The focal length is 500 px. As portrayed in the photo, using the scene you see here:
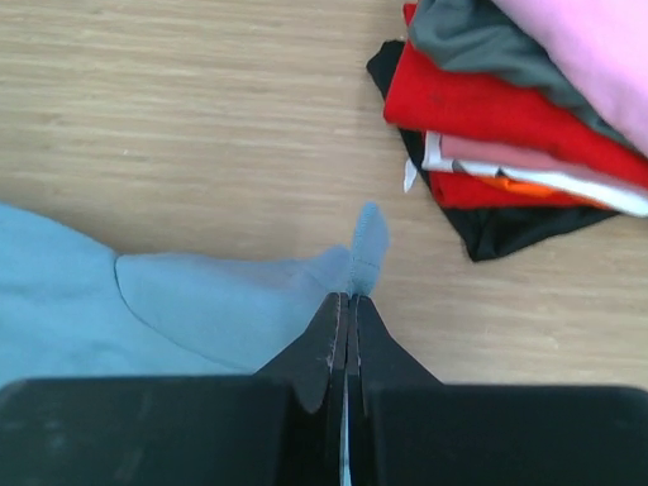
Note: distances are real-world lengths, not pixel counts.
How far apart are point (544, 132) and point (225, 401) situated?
0.31 m

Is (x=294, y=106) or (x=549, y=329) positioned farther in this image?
(x=294, y=106)

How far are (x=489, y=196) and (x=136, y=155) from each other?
11.52 inches

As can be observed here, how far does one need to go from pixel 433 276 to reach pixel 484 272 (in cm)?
4.1

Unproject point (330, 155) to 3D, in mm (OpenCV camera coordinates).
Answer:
(6, -74, 421)

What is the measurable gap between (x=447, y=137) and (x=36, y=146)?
0.34 meters

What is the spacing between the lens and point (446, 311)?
0.39m

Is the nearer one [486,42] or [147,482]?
[147,482]

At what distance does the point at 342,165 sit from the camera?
419 millimetres

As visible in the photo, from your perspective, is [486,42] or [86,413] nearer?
[86,413]

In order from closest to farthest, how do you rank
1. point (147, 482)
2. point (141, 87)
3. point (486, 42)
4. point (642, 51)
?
point (147, 482)
point (642, 51)
point (486, 42)
point (141, 87)

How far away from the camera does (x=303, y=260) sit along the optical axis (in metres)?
0.39

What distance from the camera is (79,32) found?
0.46 metres

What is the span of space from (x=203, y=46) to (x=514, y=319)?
1.175 feet

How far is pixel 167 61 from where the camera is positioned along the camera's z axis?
450mm

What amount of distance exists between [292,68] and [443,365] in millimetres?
284

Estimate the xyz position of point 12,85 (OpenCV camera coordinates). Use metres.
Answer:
(-0.273, -0.138, 0.451)

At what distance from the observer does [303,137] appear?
0.43 meters

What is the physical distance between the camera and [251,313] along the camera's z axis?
13.45 inches

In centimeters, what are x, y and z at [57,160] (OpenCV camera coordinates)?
(-22.4, -7.0, 43.2)

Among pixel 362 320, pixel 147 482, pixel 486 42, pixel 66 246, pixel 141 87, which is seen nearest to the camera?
pixel 147 482

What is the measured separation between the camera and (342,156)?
1.380 ft

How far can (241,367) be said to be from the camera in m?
0.35
